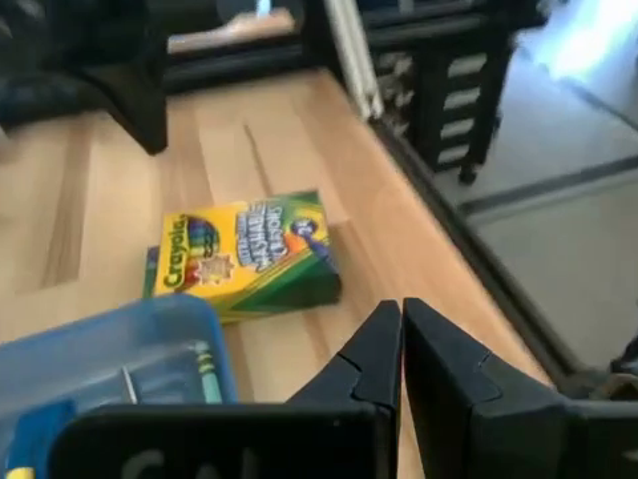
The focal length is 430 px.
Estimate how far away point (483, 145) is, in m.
0.61
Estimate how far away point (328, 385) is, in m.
0.06
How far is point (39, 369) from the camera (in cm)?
21.0
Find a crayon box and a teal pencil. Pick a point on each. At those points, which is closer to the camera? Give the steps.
Crayon box: pixel (243, 257), depth ~ 23.9 cm
Teal pencil: pixel (212, 391), depth ~ 20.3 cm
Compare the depths: 20.3 < 23.9
Closer to the camera: teal pencil
